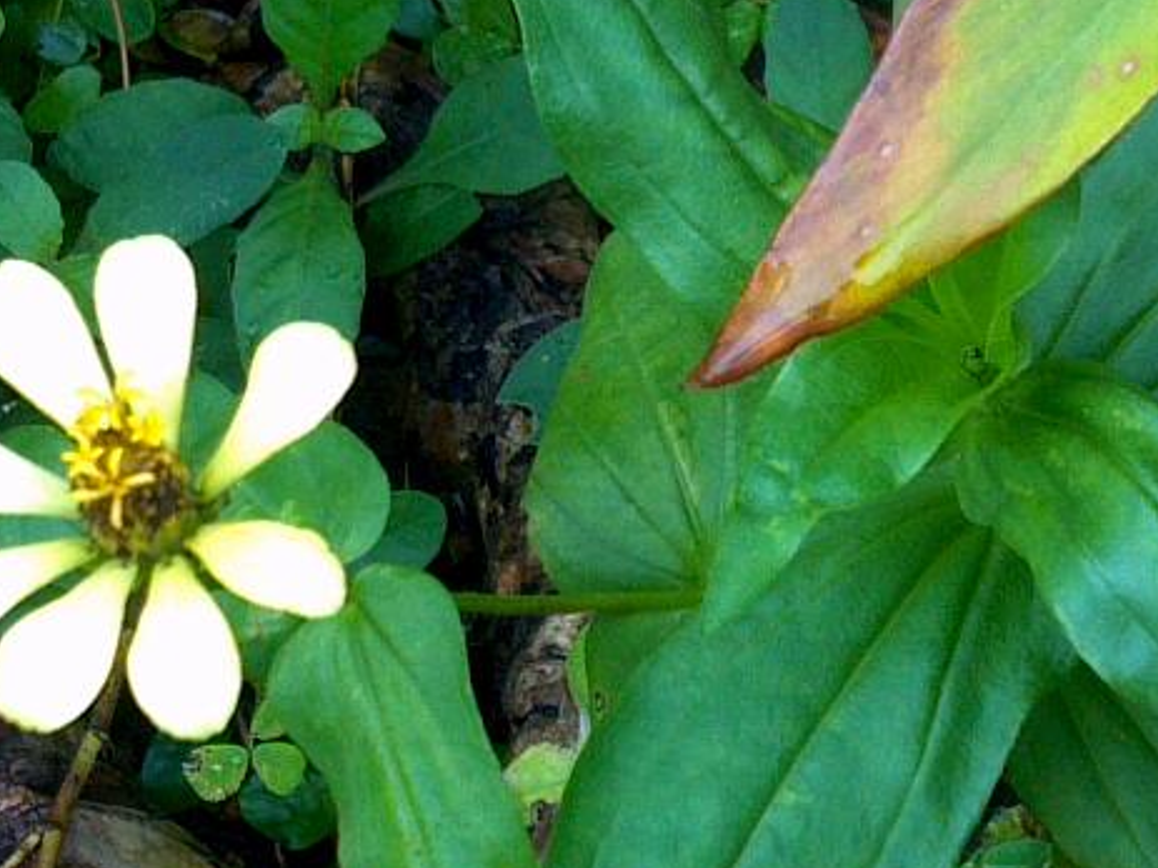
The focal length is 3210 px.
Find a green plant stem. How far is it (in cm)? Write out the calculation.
Pixel: (579, 601)
Opposite edges: (453, 606), (701, 599)
Apparent size = √((701 - 453)² + (606 - 599)²) = 248 px
True size ≈ 2.3 cm
Depth = focal length · true size / apparent size = 3210 · 2.3 / 248 = 29.8 cm
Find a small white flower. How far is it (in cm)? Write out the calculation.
Pixel: (111, 496)
Opposite edges: (76, 716), (151, 236)
Apparent size = √((151 - 76)² + (716 - 236)²) = 486 px
True size ≈ 3.9 cm
Depth = focal length · true size / apparent size = 3210 · 3.9 / 486 = 25.8 cm
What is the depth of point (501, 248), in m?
0.38
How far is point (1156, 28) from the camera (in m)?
0.24
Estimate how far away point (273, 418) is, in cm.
25.4
